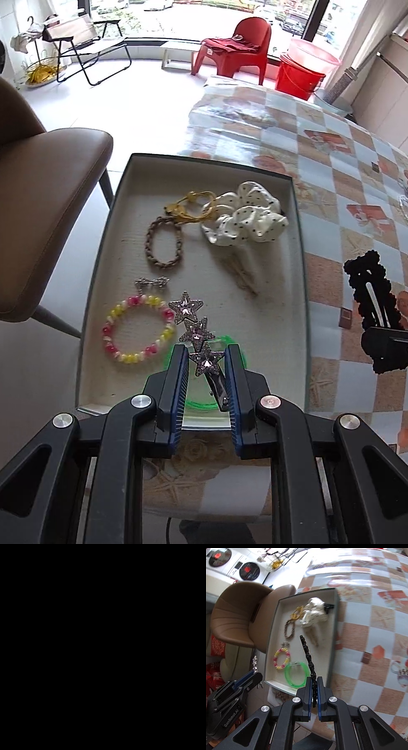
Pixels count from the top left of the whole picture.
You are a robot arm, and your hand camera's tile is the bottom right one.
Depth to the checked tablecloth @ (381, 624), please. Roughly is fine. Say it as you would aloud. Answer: nineteen centimetres
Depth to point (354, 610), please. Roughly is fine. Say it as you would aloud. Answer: twenty-three centimetres
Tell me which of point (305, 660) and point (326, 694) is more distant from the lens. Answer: point (305, 660)
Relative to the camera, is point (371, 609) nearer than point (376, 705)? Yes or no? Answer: no
